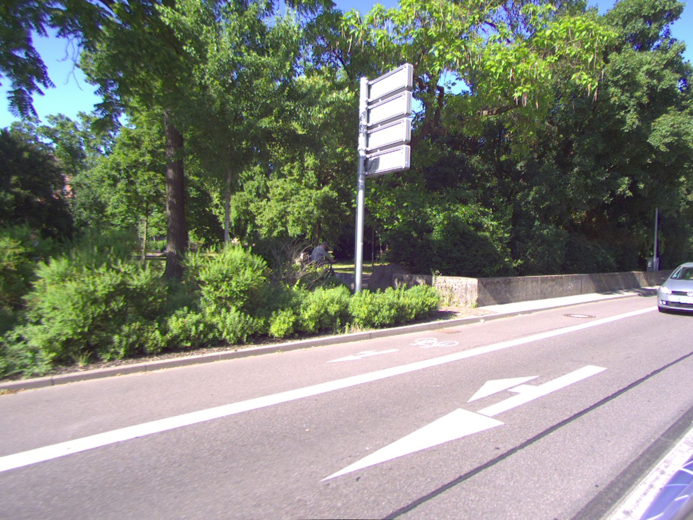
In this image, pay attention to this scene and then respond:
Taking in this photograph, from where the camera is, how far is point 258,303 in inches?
301

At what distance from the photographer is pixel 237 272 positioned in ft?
22.9

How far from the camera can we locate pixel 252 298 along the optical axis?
24.3 feet

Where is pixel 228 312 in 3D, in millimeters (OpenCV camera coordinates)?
(-1924, 826, 7027)

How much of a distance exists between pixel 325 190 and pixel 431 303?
16.3 m

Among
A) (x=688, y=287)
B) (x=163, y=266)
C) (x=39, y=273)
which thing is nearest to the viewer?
(x=39, y=273)

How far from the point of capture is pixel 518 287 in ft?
44.1

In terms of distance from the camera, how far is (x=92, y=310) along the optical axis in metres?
5.68

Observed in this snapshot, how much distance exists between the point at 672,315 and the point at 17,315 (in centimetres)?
1403

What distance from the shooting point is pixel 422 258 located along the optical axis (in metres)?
13.8

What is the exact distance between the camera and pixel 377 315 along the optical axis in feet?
28.3

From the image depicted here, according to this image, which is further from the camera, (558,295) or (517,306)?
(558,295)

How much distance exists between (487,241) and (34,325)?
12051 mm

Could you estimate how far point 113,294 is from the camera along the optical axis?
627 cm

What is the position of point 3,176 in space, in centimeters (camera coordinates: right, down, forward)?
(-2635, -618, 3305)

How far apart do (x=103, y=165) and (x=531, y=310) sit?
24716 millimetres

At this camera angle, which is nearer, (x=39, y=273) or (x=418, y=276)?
(x=39, y=273)

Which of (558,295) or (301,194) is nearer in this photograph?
(558,295)

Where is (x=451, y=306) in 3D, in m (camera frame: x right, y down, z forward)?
(2.81, 1.19, 11.46)

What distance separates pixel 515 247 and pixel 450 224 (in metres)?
5.86

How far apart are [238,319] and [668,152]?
19.4 metres

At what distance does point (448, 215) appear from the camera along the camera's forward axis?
13689mm

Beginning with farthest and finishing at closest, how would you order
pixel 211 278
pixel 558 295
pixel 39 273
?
pixel 558 295 → pixel 211 278 → pixel 39 273
